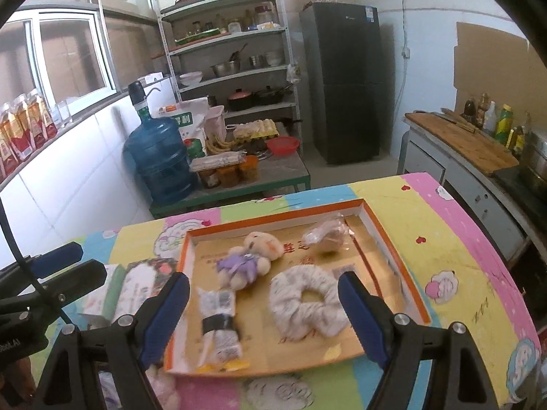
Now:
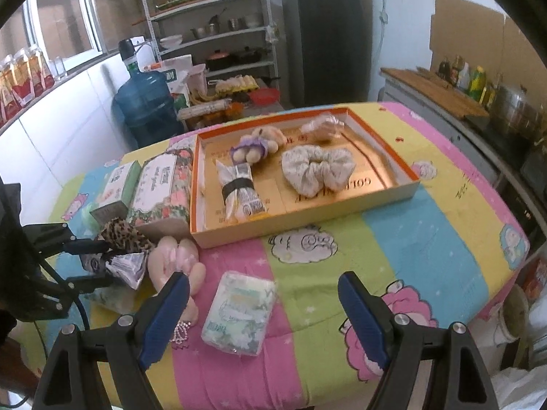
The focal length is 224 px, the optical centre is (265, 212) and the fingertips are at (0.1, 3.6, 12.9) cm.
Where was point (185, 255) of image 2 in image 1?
[161, 388]
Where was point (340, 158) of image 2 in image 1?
[336, 301]
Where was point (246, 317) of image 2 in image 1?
out of view
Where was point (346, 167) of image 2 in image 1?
[340, 319]
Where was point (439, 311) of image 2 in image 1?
out of view
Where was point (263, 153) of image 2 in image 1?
[249, 280]
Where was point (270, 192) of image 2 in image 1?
[254, 327]
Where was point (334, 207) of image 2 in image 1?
[318, 364]
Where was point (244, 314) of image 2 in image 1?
out of view
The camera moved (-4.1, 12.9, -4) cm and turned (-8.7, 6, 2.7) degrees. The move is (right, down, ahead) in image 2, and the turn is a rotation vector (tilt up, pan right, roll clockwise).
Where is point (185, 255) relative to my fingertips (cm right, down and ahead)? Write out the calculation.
Same point in image 1: (161, 388)
Lens distortion: too large to triangulate
Depth by eye ≈ 22.4 cm
Right of the camera ≈ -8.5 cm
Down from the camera ≈ 4.5 cm
From the fingertips = (right, down, depth) - fingertips = (-8.5, 4.5, 22.4) - (0.1, 3.6, 12.9) = (-8.6, 0.9, 9.5) cm
If I closed now, would that point be between the fingertips? no
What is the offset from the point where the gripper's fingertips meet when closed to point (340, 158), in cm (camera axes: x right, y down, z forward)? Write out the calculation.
Same point in image 1: (336, 301)
Lens distortion: too large to triangulate
Depth by eye ≈ 27.4 cm
Right of the camera ≈ 9.7 cm
Down from the camera ≈ -7.1 cm
From the fingertips = (right, down, depth) - fingertips = (9.7, -7.1, 27.4) - (0.1, 3.6, 12.9) = (9.6, -10.7, 14.5) cm
If I closed now, would that point be between the fingertips? no
